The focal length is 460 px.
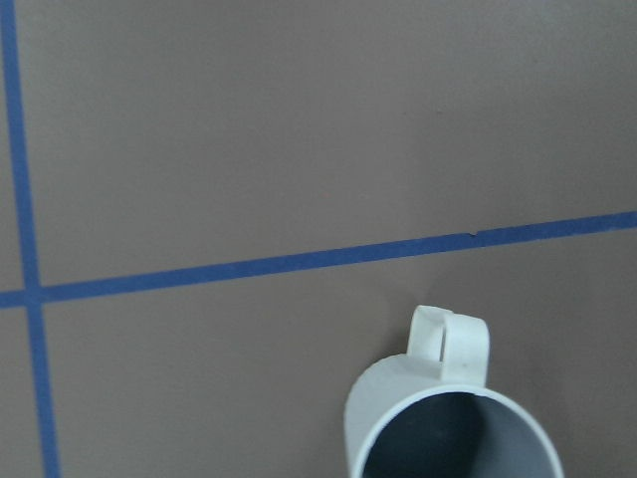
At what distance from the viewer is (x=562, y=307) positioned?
0.906 feet

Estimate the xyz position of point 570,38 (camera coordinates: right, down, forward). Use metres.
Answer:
(0.157, -0.127, 0.287)

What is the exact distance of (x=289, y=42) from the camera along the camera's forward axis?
28.8 cm

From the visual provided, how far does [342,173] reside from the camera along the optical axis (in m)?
0.28

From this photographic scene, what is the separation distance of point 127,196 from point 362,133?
0.488ft

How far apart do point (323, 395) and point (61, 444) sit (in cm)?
15.9

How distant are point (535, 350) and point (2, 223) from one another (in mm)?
331

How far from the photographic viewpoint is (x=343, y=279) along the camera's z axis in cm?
27.9

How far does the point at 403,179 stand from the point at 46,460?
271 millimetres

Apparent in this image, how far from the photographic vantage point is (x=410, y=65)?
28.7cm

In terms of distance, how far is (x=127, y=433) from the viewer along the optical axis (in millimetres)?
274

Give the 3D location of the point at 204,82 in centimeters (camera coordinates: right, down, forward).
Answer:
(-7.1, -9.9, 28.7)

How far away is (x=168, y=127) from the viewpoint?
285 mm

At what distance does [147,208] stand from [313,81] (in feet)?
0.42

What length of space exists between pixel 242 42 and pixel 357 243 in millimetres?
144

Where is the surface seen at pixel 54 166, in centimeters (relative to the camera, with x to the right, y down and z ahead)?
(-16.3, -4.6, 28.4)

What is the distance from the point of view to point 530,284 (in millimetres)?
277

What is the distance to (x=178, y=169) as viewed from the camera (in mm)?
284
